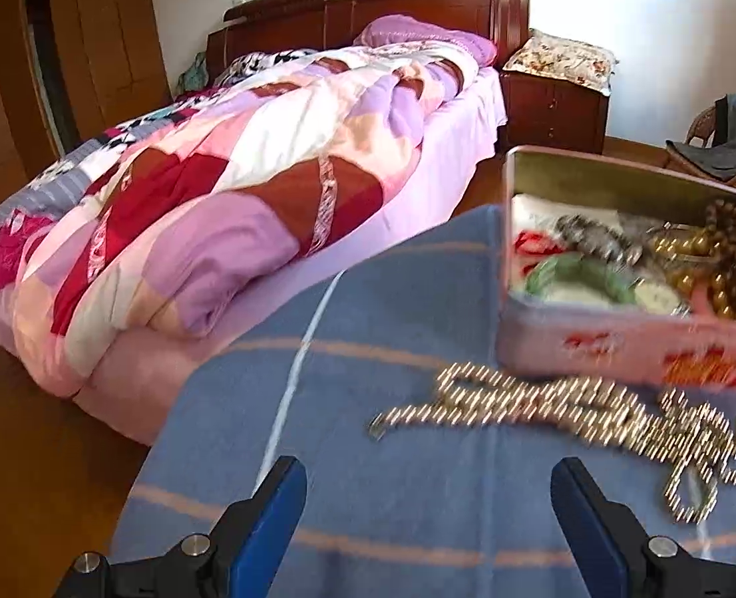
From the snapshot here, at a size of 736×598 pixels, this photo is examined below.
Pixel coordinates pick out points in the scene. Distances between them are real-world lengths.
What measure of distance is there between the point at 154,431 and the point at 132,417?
1.94 inches

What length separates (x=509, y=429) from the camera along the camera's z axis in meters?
0.16

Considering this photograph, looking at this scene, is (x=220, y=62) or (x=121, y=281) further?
(x=220, y=62)

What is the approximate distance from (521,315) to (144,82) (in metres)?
3.59

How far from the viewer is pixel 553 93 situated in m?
1.65

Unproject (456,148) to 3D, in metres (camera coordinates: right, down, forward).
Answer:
(0.249, -0.459, 1.153)

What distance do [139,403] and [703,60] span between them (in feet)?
9.04

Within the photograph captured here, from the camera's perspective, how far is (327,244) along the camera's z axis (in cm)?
55.8

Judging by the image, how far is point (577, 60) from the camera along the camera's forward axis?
5.025 feet

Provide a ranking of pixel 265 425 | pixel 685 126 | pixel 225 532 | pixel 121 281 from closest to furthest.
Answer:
pixel 225 532 < pixel 265 425 < pixel 121 281 < pixel 685 126

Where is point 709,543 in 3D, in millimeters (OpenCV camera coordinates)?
(133, 93, 97)

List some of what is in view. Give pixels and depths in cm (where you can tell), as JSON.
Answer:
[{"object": "golden bead necklace", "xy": [569, 416]}, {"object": "pink tin box", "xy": [656, 349], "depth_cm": 14.6}, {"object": "patchwork quilt", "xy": [237, 189], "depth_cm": 51.4}, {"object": "blue checked tablecloth", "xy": [423, 562], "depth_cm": 12.3}]

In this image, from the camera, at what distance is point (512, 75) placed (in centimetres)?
169.0

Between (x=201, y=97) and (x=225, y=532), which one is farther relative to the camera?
(x=201, y=97)

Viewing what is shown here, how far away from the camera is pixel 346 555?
12.8 centimetres

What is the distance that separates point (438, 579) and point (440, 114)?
3.853 ft

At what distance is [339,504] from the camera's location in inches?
5.64

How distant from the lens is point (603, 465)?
138 mm
